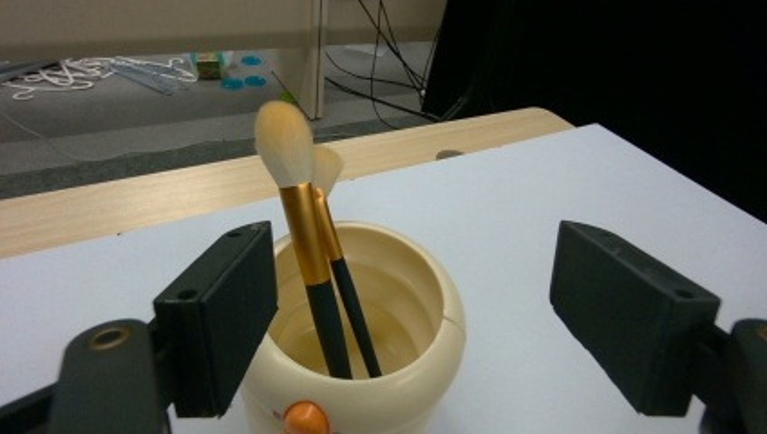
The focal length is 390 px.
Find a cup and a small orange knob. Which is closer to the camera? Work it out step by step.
Cup: at (444, 302), depth ~ 16.7 cm
Small orange knob: at (306, 416), depth ~ 13.3 cm
Compare the depths: 13.3 < 16.7
Closer: small orange knob
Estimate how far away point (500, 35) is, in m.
1.26
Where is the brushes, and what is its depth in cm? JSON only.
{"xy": [308, 217], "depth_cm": 16.9}
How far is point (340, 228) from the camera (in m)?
0.20
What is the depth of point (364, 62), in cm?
230.4
